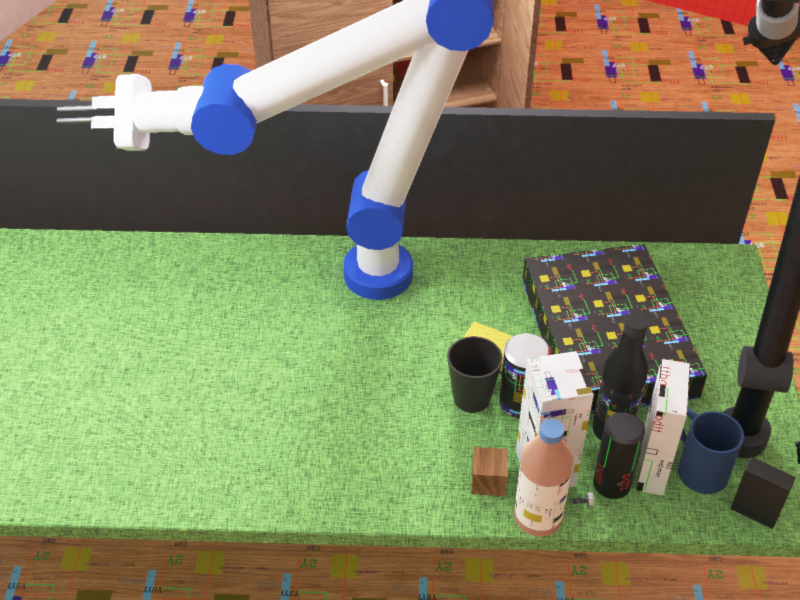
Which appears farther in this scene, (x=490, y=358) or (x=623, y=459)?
(x=490, y=358)

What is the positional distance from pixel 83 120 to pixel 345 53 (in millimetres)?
426

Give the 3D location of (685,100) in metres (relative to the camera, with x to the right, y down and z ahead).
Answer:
(0.897, -0.627, 3.505)

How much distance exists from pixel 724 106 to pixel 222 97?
92.73 inches

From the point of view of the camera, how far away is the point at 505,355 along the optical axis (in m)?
1.583

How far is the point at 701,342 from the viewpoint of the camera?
1.758 metres

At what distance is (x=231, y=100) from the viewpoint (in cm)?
151.6

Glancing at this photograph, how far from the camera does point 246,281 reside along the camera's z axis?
6.080ft

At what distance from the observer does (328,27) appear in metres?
2.582

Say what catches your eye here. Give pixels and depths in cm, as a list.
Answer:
- can (618, 455): 147.7 cm
- block (489, 471): 152.8 cm

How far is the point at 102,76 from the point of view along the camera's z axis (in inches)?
141.59

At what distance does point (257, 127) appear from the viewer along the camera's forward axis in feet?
6.250

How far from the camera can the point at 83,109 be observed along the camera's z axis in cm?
164.3

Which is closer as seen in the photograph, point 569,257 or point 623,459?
point 623,459

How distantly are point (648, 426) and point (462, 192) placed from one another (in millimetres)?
634

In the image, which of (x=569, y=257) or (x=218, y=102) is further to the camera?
(x=569, y=257)

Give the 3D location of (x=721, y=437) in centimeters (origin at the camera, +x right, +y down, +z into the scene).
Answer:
(45.1, 19.3, 156.5)

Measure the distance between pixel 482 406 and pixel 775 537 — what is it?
0.443m
